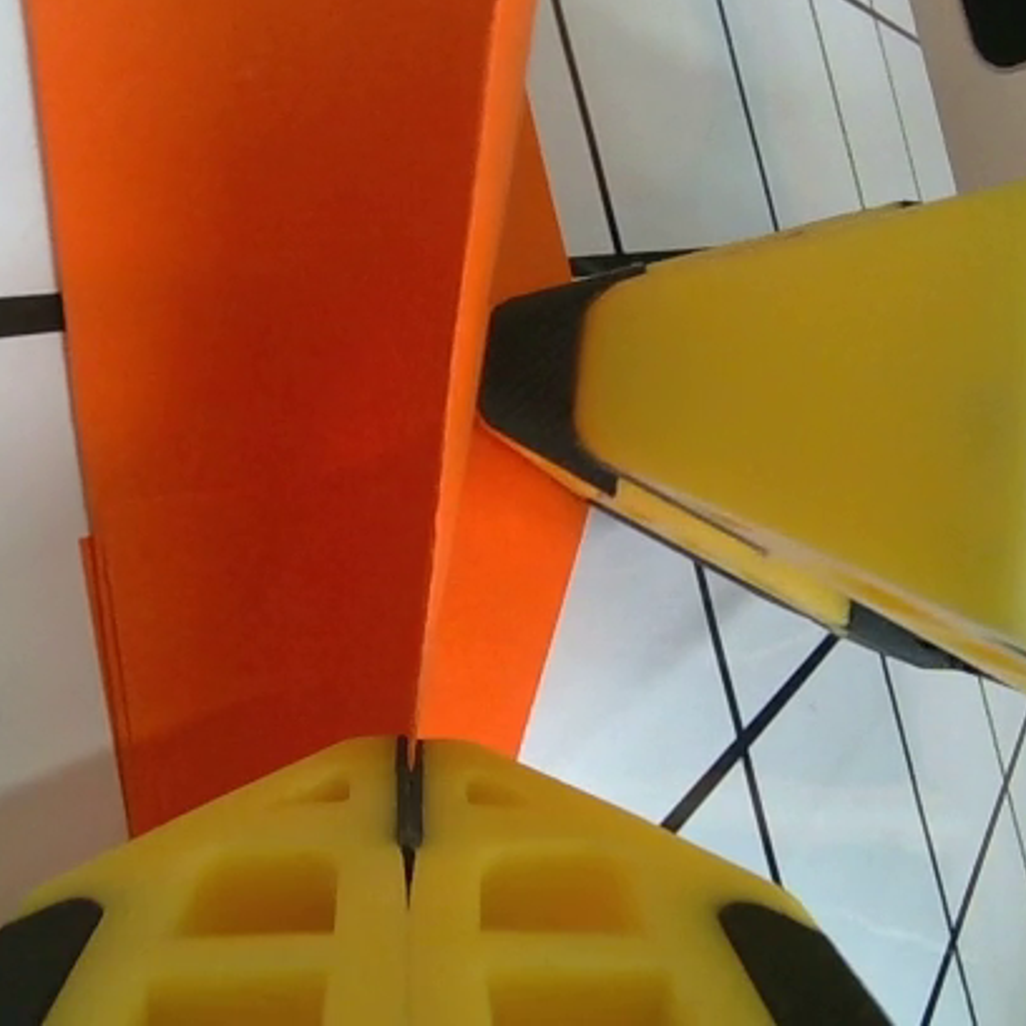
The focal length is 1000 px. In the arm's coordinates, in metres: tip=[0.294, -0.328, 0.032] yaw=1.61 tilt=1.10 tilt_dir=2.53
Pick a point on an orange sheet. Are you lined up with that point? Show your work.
Orange sheet: at (280, 21)
Spot straight below the gripper: (262, 787)
Error right in the image ≈ -0.007 m
Error up in the image ≈ 0.094 m
Image right, in the arm's axes = (cos(yaw), sin(yaw)) = (cos(1.61), sin(1.61)) = (-0.039, 0.999)
Image up, in the arm's axes = (-sin(yaw), cos(yaw)) = (-0.999, -0.039)
Move = error right × image right + error up × image up = -0.007 × (-0.039, 0.999) + 0.094 × (-0.999, -0.039) = (-0.094, -0.011) m
Target = tip + move = (0.294, -0.328) + (-0.094, -0.011) = (0.200, -0.339) m
Distance to move = √((-0.094)² + (-0.011)²) = 0.095 m
Lined up (within 0.02 m)? 0.095 ≥ 0.02, so no
